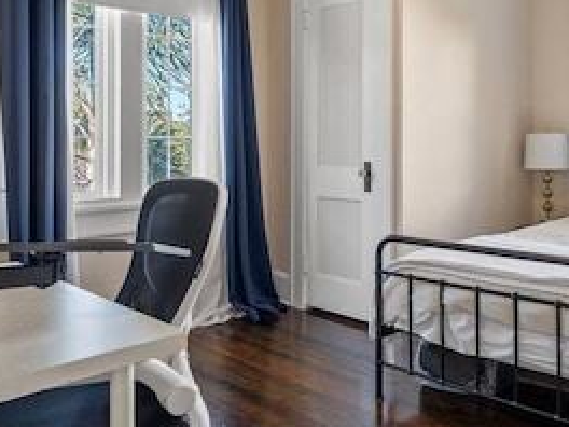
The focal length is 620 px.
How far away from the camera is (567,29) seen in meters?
4.17

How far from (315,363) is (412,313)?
813 millimetres

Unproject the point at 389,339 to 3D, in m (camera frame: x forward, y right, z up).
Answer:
(2.81, 0.49, -0.57)

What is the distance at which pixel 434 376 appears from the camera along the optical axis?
259 centimetres

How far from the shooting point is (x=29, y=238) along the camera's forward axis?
131 inches

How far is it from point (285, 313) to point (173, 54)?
1.78m

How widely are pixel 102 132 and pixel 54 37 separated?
2.10 ft

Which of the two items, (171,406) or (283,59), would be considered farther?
(283,59)

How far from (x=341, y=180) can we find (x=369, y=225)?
38 cm

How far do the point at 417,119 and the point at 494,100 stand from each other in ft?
2.94

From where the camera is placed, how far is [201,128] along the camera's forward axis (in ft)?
13.4

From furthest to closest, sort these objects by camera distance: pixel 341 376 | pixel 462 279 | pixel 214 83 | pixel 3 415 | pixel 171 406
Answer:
pixel 214 83 → pixel 341 376 → pixel 462 279 → pixel 3 415 → pixel 171 406

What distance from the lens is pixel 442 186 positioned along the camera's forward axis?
3832mm

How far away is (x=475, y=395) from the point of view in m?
2.38

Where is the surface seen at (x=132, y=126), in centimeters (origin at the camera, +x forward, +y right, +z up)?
(390, -84, 53)

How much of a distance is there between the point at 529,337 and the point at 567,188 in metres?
2.53

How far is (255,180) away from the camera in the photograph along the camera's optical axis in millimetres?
4142

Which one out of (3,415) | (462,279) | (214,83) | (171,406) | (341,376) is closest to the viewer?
(171,406)

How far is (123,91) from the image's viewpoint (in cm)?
386

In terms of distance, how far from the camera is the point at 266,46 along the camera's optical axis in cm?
440

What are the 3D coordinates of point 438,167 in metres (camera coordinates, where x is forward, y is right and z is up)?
(3.80, 0.98, 0.29)

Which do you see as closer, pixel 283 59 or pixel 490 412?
pixel 490 412

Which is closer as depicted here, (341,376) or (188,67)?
(341,376)
